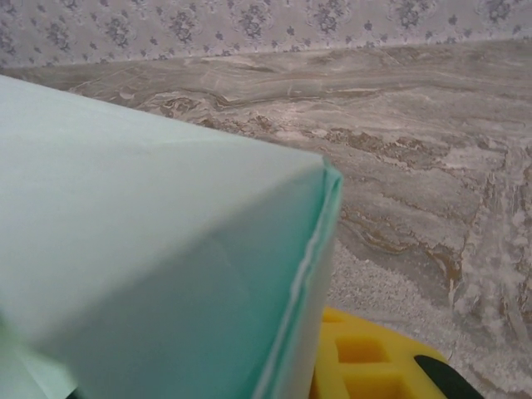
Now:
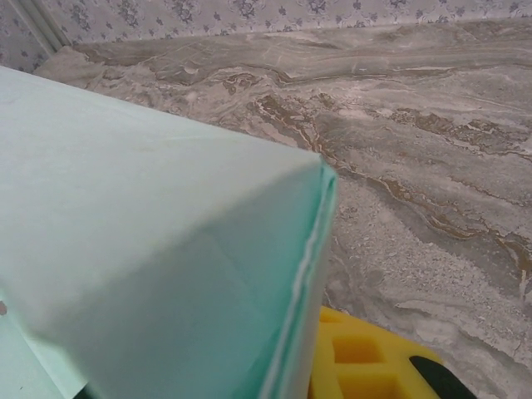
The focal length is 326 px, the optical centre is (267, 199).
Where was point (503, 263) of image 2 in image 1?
[433, 274]
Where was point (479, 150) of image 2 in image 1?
[406, 166]
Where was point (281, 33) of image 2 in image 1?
[219, 57]
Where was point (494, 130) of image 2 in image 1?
[418, 147]
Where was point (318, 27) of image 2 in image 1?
[256, 51]
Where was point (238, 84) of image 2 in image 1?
[176, 108]
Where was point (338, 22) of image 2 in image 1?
[274, 47]
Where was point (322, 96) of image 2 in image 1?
[259, 118]
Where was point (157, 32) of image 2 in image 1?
[91, 56]
